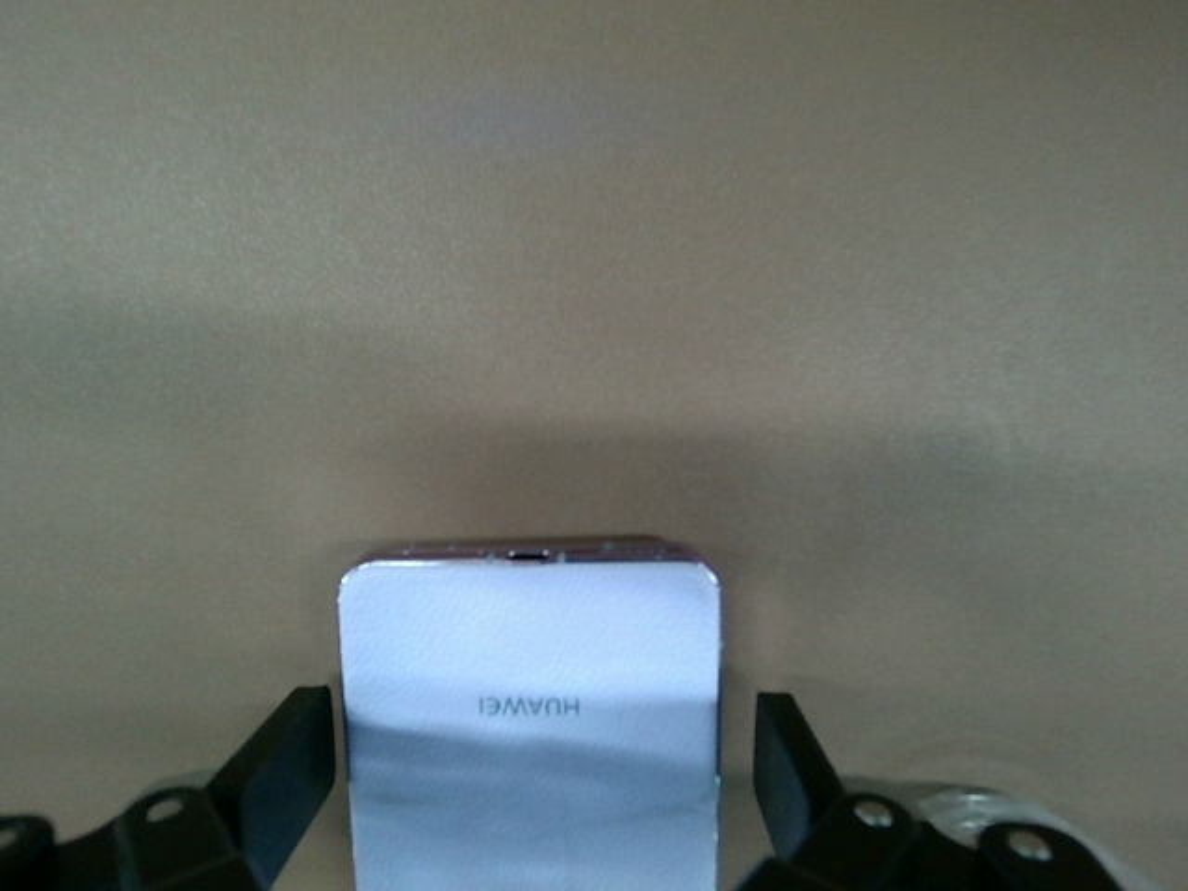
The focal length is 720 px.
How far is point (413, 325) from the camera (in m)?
0.146
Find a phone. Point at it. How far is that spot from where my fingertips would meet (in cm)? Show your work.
Where the fingertips would meet: at (551, 709), depth ≈ 16.4 cm
Phone: at (529, 682), depth ≈ 13.9 cm
Ahead = object depth - fingertip depth = 13.9 - 16.4 = -2.5 cm
Right of the fingertips ≈ -0.3 cm
Down from the fingertips ≈ -1.4 cm
Distance = sqrt(ahead^2 + right^2 + down^2) = sqrt((-2.5)^2 + (-0.3)^2 + (-1.4)^2) = 2.9 cm
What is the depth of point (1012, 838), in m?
0.097
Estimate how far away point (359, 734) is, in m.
0.139
